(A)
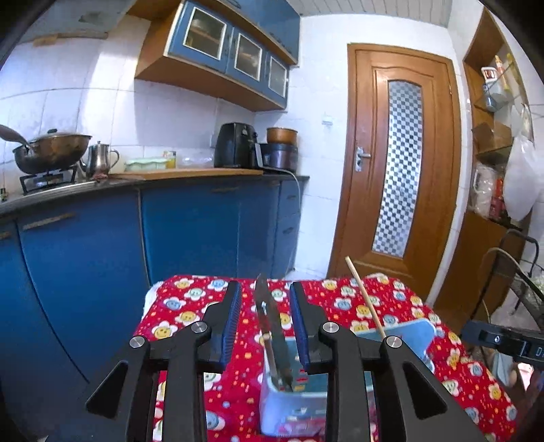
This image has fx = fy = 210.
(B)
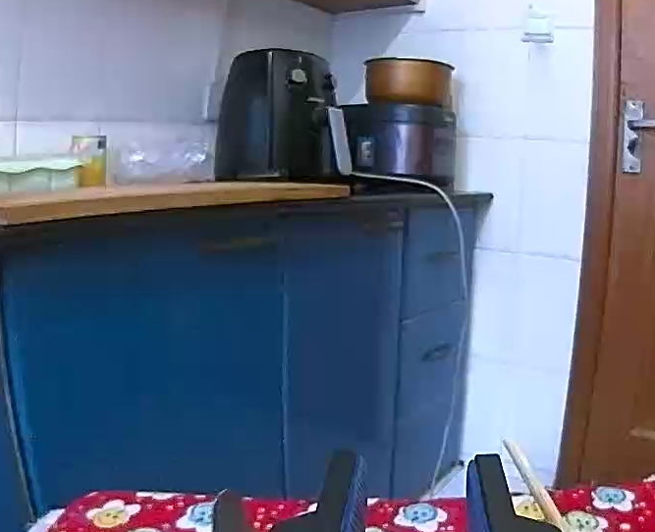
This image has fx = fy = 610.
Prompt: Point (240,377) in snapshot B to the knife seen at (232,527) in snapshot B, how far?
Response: 747 millimetres

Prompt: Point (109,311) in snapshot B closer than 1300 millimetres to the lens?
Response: yep

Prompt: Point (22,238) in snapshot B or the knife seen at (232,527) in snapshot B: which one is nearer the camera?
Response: the knife seen at (232,527) in snapshot B

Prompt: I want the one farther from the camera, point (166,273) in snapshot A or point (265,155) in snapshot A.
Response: point (265,155) in snapshot A

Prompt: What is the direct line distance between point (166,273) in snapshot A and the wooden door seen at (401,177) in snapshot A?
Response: 1457 millimetres

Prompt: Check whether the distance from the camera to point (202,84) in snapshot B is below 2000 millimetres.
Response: yep

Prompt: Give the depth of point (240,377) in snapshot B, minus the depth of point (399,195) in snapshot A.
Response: -334 millimetres

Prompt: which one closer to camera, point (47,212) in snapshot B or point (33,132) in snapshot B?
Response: point (47,212) in snapshot B

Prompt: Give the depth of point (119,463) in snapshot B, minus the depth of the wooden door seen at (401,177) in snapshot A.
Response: -476 millimetres

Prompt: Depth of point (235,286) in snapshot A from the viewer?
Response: 121 millimetres

